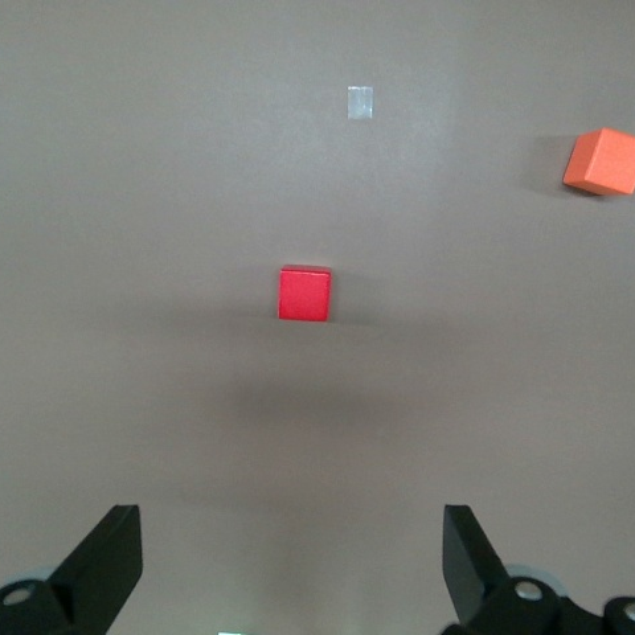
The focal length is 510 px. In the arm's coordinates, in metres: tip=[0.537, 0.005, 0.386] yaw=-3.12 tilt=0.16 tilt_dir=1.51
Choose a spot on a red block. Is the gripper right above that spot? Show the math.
Red block: at (304, 285)
Going straight down, the gripper lands at: (318, 300)
Offset right in the image ~ -0.013 m
Offset up in the image ~ 0.016 m
Image right, in the arm's axes = (cos(yaw), sin(yaw)) = (cos(-3.12), sin(-3.12)) = (-1.000, -0.022)
Image up, in the arm's axes = (-sin(yaw), cos(yaw)) = (0.022, -1.000)
Move = offset right * image right + offset up * image up = -0.013 * (-1.000, -0.022) + 0.016 * (0.022, -1.000) = (0.013, -0.016) m
New position = tip + move = (0.537, 0.005) + (0.013, -0.016) = (0.550, -0.011) m
Length of the move = sqrt(0.013**2 + (-0.016)**2) = 0.021 m
Lined up (within 0.02 m)? 0.021 >= 0.02, so no
